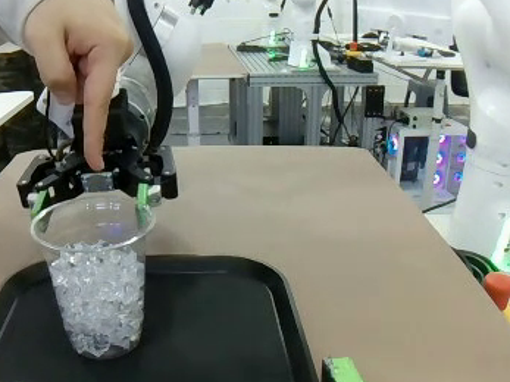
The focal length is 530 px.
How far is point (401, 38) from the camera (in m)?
2.333
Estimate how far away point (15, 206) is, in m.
0.675
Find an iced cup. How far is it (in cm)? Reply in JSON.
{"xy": [99, 247], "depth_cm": 36.2}
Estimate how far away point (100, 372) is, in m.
0.393
